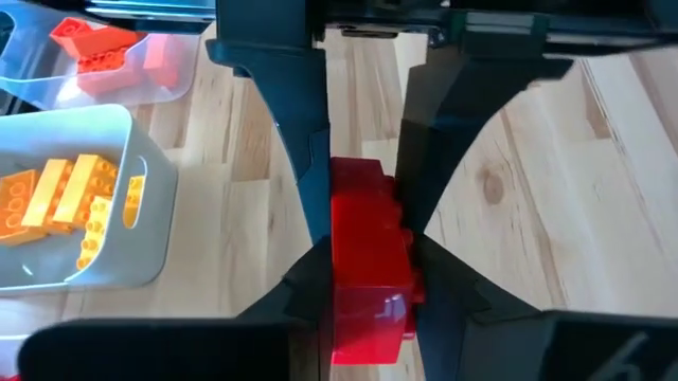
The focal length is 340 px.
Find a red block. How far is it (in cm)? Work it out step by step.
Position in the image: (371, 241)
Edges: (333, 261), (409, 260)
Span in pixels = √((409 − 333)² + (261 − 260)²) = 76 px
True span ≈ 2.0 cm
Depth = focal length × true span / span in pixels = 340 × 2.0 / 76 = 8.9 cm
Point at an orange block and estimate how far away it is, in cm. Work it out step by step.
Position in the image: (17, 184)
Edges: (15, 173), (23, 243)
Span in pixels = √((23 − 15)² + (243 − 173)²) = 70 px
True span ≈ 6.6 cm
Depth = focal length × true span / span in pixels = 340 × 6.6 / 70 = 32.1 cm
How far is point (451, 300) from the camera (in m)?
0.069
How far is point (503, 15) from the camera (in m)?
0.083
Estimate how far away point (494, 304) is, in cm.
6.5
